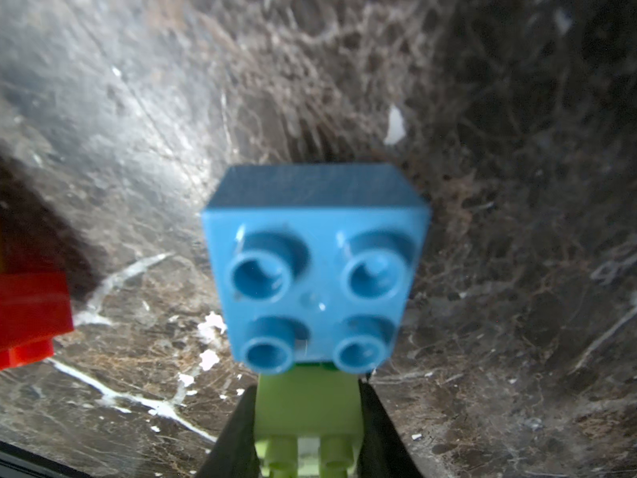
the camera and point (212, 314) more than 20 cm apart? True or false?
False.
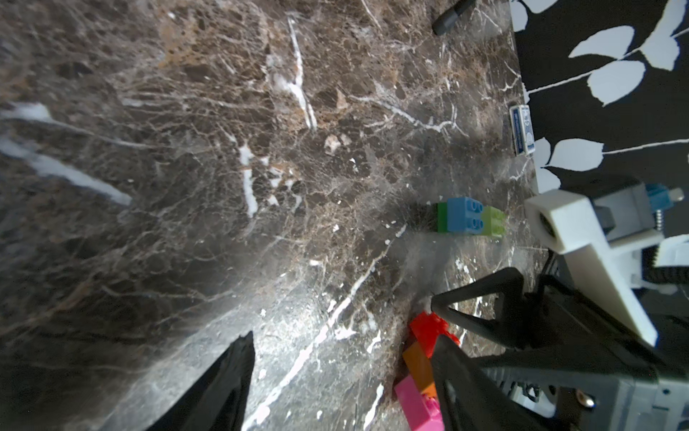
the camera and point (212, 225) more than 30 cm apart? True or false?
False.
